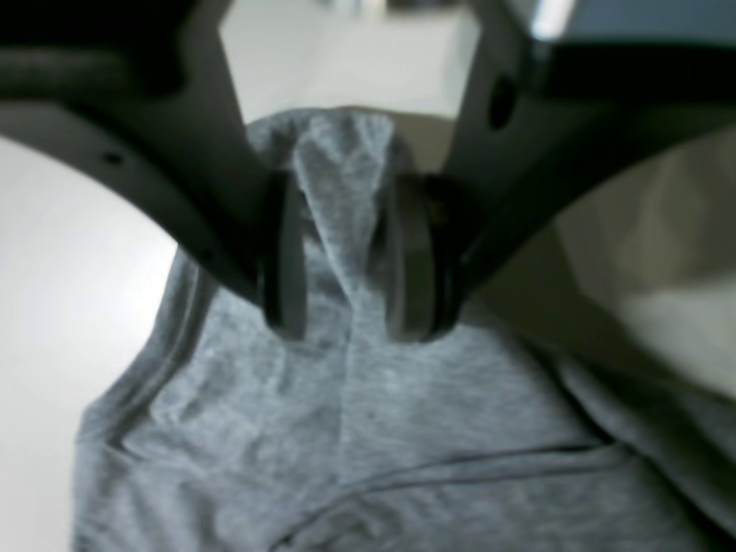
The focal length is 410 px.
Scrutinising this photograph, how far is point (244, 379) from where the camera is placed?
185 mm

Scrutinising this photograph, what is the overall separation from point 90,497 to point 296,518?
0.120 metres

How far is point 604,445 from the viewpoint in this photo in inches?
5.19

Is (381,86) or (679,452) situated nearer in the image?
(679,452)

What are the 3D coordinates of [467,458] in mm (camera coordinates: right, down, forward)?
(35, 64, 147)

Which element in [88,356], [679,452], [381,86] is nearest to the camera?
[679,452]

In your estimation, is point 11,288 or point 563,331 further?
point 11,288

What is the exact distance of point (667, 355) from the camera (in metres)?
0.150

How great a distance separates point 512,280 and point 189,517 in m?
0.191

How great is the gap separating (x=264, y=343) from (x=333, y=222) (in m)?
0.063

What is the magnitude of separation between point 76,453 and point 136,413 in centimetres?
4.2

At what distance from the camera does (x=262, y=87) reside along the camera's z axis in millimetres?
196

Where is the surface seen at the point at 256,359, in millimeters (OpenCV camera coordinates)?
(-49, 37, 181)

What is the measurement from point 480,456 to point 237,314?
11.4cm

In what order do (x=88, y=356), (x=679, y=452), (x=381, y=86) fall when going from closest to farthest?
(x=679, y=452) → (x=381, y=86) → (x=88, y=356)

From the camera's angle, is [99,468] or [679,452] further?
[99,468]

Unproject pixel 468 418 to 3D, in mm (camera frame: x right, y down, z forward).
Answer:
(34, 48, 142)

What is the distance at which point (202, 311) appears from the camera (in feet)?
0.631

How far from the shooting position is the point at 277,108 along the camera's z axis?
19.3cm

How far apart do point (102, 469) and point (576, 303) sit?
23.8 centimetres

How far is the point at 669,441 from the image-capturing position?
0.129 meters

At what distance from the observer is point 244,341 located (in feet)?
0.597

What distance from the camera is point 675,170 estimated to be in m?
0.147
